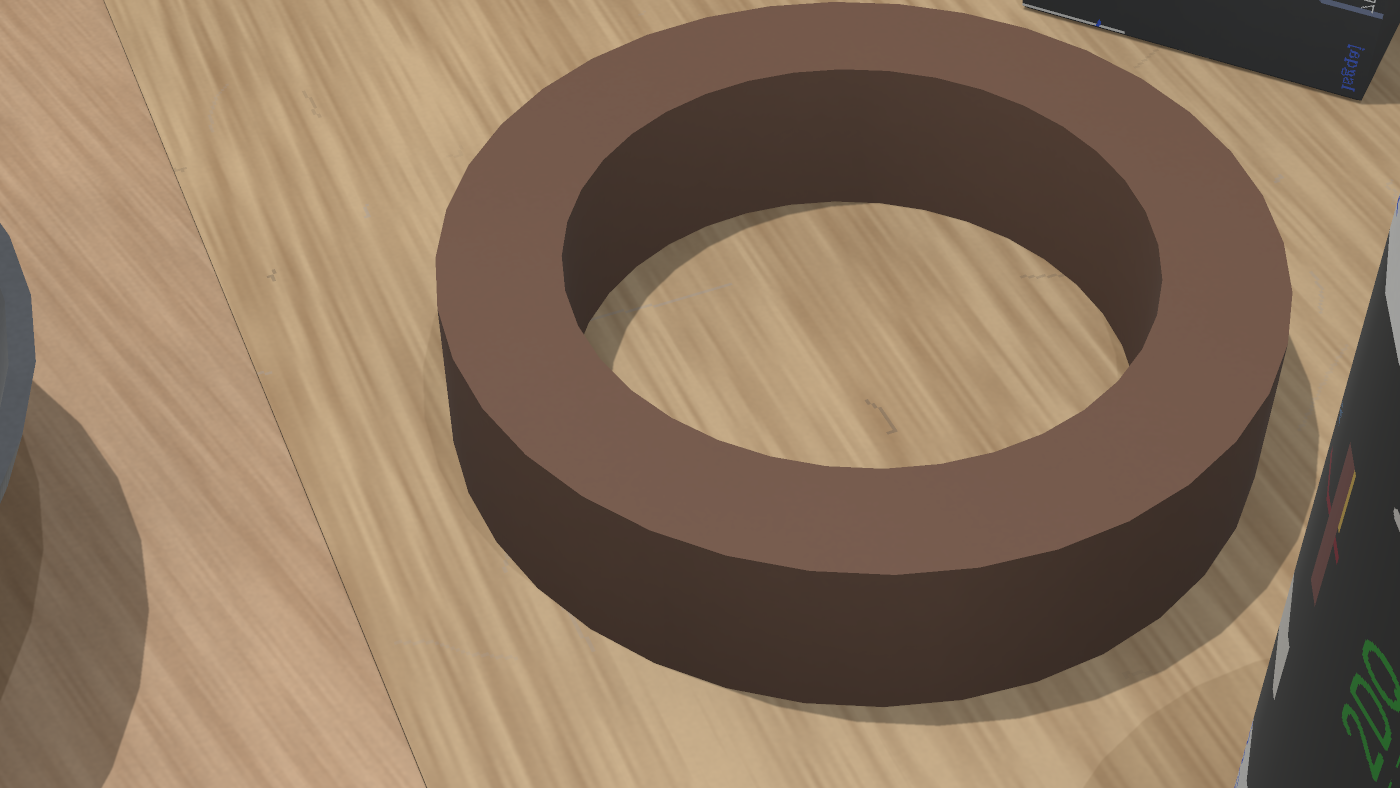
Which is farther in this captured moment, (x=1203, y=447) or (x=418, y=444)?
(x=418, y=444)

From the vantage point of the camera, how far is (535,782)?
10.18 inches

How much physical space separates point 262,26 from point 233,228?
0.162 feet

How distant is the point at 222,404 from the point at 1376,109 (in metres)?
0.179

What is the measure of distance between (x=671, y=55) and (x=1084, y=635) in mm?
103

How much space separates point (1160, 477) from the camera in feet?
0.849

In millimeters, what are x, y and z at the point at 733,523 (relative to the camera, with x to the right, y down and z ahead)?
(4, 15, 254)

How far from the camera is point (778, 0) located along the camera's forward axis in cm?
36.7

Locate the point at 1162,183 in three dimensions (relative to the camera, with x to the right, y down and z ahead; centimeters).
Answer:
(6.1, -2.8, 29.6)

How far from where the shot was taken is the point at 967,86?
311mm

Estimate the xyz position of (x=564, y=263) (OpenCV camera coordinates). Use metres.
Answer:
(-0.017, -0.017, 0.290)

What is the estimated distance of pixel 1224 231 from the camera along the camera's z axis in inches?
11.38

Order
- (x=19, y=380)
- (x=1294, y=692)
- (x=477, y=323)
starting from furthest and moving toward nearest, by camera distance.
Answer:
1. (x=477, y=323)
2. (x=19, y=380)
3. (x=1294, y=692)

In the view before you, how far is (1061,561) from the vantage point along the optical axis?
253 mm

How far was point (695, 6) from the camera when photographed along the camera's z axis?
36.5 cm

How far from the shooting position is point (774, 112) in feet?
1.041

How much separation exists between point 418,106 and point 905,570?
0.441 ft

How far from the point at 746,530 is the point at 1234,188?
0.088m

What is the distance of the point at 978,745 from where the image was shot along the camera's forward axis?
0.262 m

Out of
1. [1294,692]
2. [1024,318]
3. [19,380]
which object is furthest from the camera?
[1024,318]

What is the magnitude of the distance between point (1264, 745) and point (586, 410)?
0.328 ft

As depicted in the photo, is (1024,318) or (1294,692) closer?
(1294,692)
